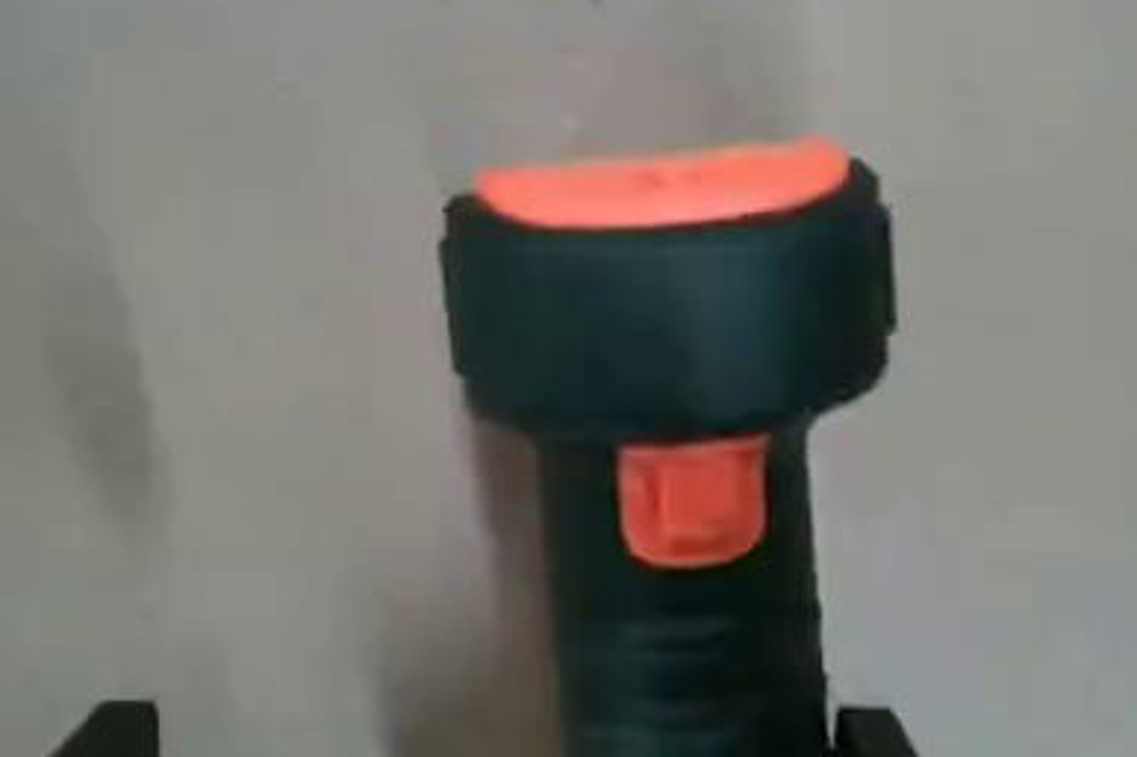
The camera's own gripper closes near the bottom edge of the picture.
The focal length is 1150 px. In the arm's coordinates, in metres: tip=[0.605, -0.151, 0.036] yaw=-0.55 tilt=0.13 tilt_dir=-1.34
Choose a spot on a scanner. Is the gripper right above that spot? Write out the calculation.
Scanner: at (664, 322)
Spot straight below the gripper: (498, 611)
Offset right in the image ≈ 0.015 m
Offset up in the image ≈ 0.061 m
Image right, in the arm's axes = (cos(yaw), sin(yaw)) = (cos(-0.55), sin(-0.55)) = (0.853, -0.523)
Image up, in the arm's axes = (-sin(yaw), cos(yaw)) = (0.523, 0.853)
Move = offset right × image right + offset up × image up = 0.015 × (0.853, -0.523) + 0.061 × (0.523, 0.853) = (0.045, 0.044) m
Target = tip + move = (0.605, -0.151) + (0.045, 0.044) = (0.650, -0.107) m
Distance to move = √(0.045² + 0.044²) = 0.063 m
Lined up (within 0.02 m)? 0.063 ≥ 0.02, so no
